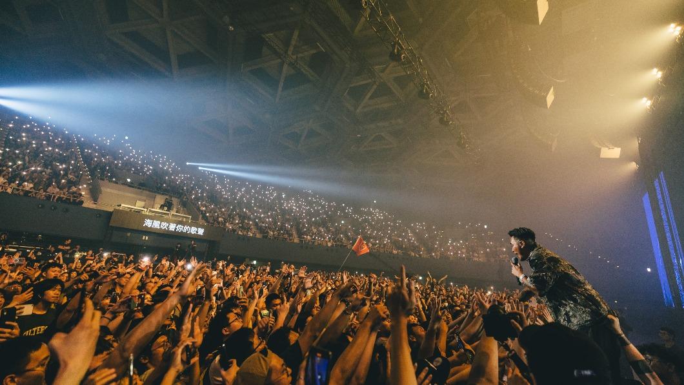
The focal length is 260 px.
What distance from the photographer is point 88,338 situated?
5.08 ft

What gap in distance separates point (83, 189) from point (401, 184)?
25.7 metres

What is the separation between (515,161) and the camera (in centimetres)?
2084

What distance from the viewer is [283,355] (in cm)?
210

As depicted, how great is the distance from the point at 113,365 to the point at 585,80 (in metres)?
15.7

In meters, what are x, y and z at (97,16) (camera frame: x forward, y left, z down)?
(10.39, 9.64, -6.94)

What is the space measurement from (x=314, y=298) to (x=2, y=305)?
3949mm

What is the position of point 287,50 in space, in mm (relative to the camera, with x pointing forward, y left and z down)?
(11961, 2477, -6463)

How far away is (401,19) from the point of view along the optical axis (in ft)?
35.3

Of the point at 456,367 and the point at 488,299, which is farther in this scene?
the point at 488,299

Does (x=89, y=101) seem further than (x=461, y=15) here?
Yes

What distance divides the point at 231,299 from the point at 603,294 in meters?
31.2

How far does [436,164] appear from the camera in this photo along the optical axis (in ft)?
78.2

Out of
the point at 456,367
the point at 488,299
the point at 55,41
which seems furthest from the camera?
the point at 55,41

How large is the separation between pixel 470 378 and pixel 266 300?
10.8 ft

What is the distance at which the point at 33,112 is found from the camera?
15.7 m

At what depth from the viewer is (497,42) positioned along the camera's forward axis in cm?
1023

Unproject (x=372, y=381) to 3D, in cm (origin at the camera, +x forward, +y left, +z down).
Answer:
(188, -21, 135)

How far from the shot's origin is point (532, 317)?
13.5 ft

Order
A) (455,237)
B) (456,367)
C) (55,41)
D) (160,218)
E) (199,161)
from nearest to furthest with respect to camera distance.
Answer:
(456,367), (55,41), (160,218), (199,161), (455,237)

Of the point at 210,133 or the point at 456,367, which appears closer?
the point at 456,367

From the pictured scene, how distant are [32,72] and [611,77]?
85.7 feet

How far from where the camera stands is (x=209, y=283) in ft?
10.8
